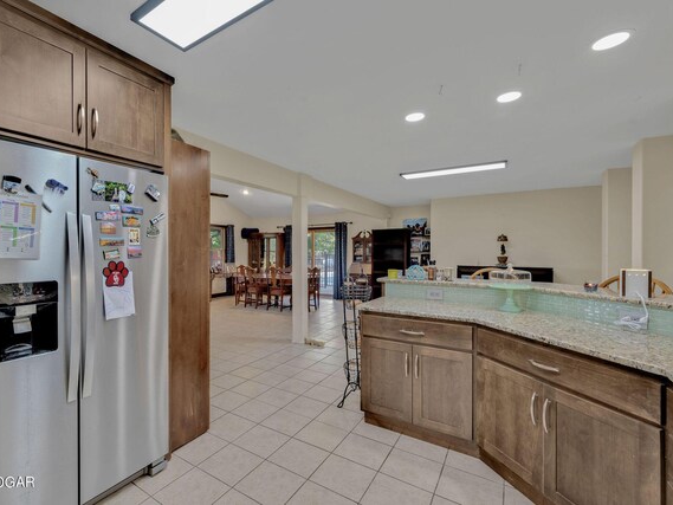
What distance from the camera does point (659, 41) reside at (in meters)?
1.76

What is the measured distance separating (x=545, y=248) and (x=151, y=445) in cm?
689

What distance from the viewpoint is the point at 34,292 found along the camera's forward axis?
1.30 meters

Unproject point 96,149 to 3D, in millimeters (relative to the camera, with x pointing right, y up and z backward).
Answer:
(-1285, 549, -1551)

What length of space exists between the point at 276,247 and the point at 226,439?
765 cm

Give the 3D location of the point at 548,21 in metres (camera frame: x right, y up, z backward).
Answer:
(1.06, 1.17, -1.57)

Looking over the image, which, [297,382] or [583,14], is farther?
[297,382]

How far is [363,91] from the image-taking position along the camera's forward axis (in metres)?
2.21

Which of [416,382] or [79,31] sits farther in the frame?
[416,382]

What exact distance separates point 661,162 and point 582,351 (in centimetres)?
305

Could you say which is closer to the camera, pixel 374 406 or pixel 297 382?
pixel 374 406

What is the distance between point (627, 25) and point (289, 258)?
883cm

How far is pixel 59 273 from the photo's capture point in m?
1.35

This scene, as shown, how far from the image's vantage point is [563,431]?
1501mm

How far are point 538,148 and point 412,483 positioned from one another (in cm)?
366

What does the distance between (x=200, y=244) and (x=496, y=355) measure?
83.6 inches

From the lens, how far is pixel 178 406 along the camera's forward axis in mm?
2008

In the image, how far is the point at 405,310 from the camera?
226cm

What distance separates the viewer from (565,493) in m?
1.49

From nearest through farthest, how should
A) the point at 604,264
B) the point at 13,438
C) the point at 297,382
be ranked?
1. the point at 13,438
2. the point at 297,382
3. the point at 604,264

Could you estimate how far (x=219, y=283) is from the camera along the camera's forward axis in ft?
29.5

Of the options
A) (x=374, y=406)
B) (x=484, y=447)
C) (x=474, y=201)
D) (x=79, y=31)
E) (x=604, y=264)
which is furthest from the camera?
(x=474, y=201)

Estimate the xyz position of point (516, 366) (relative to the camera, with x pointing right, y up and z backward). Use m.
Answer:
(1.01, -0.64, -1.75)
